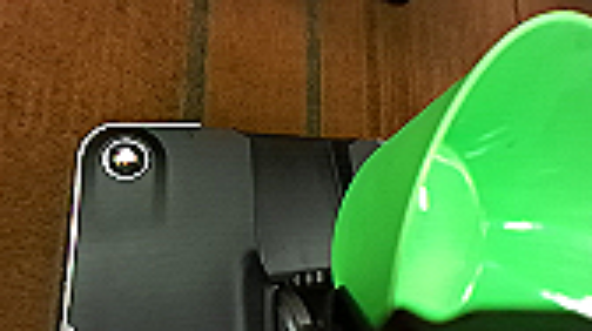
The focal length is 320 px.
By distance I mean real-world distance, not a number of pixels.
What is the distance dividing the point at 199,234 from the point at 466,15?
1.398m

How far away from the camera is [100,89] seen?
66.6 cm

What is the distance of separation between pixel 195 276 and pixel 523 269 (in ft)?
1.218

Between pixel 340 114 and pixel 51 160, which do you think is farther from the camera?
pixel 340 114

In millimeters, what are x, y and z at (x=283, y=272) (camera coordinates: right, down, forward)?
(-19, 163, 485)

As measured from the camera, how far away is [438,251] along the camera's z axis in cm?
16.8

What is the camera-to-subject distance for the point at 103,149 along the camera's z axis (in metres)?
0.410

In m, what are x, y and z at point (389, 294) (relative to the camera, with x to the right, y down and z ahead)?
(0.032, 0.044, 0.110)

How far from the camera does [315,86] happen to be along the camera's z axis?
0.923m

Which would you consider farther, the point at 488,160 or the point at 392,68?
the point at 392,68

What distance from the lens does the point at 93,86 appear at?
0.661 m

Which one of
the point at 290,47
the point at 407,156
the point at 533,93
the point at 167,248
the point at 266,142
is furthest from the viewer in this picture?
the point at 290,47

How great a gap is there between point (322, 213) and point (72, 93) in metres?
0.553

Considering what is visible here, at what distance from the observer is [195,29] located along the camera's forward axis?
0.777 m

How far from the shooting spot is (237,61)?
81.8 centimetres

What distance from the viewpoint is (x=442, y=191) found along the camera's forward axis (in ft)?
0.558

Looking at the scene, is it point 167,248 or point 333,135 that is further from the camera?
point 333,135

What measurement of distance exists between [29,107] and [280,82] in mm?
543

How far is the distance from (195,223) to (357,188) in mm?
337

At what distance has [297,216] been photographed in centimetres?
50.8

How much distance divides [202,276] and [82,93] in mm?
482

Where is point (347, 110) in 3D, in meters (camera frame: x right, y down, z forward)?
(0.154, -0.165, 0.965)

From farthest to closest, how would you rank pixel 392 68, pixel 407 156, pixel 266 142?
1. pixel 392 68
2. pixel 266 142
3. pixel 407 156
